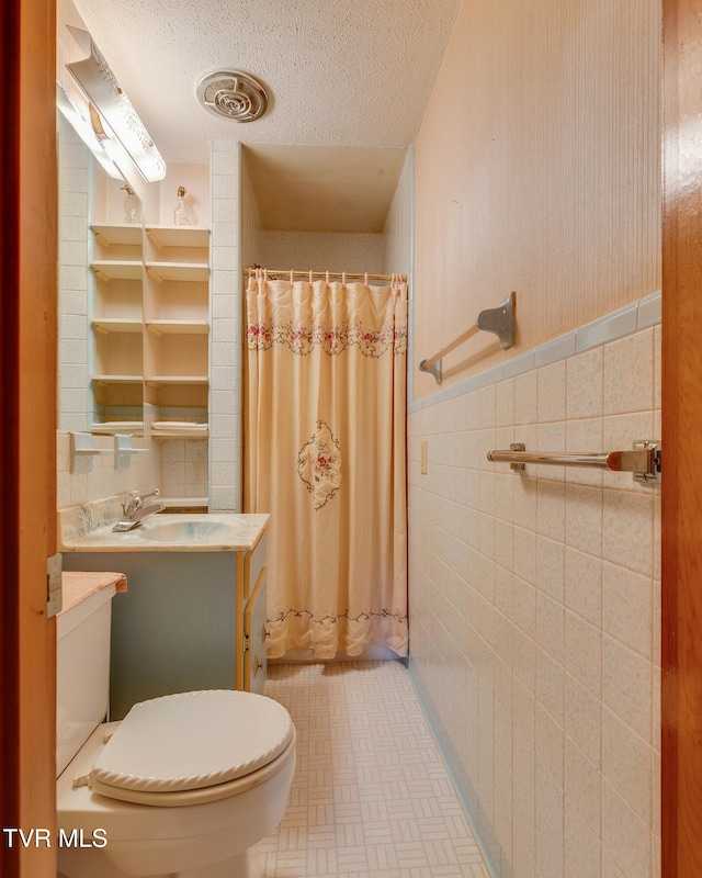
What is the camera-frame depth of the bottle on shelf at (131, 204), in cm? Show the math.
Edges: (129, 186), (131, 223)
Physical span across the view ≈ 15.5 cm
Apparent span = √((131 − 129)² + (223 − 186)²) = 37 px
Focal length ≈ 440 px
Depth = focal length × physical span ÷ apparent span = 440 × 15.5 ÷ 37 = 184.3 cm
